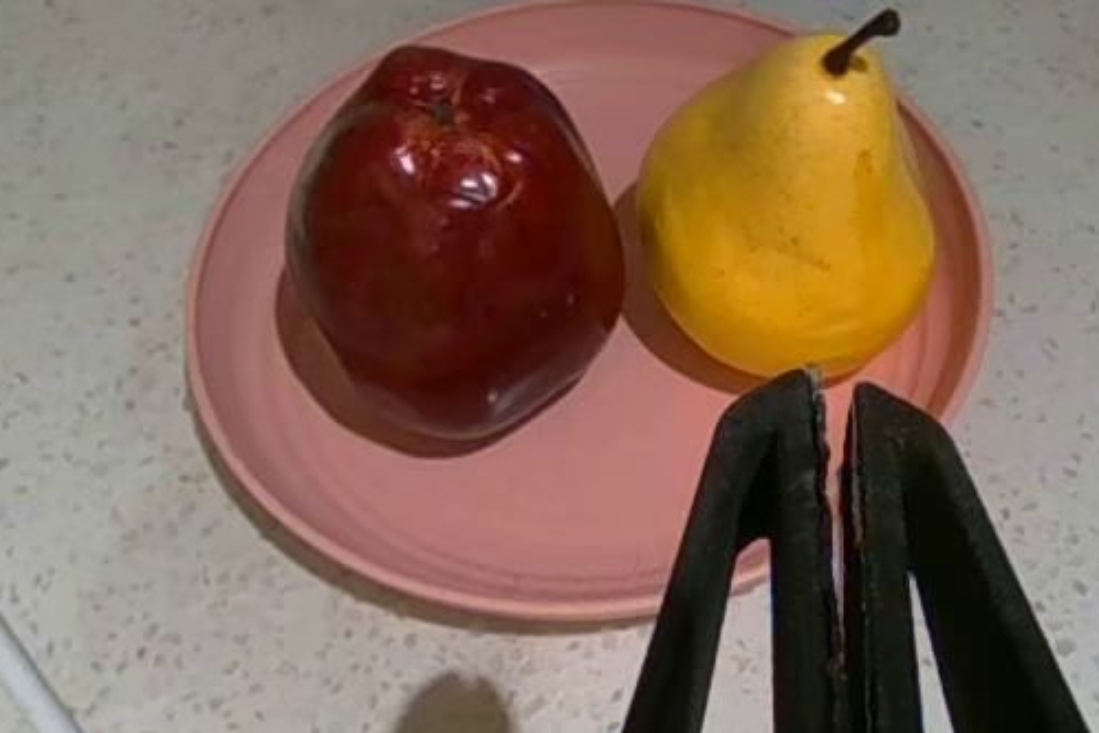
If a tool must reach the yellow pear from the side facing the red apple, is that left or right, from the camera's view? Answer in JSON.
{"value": "left"}
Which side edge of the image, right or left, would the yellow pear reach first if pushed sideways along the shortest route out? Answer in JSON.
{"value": "right"}
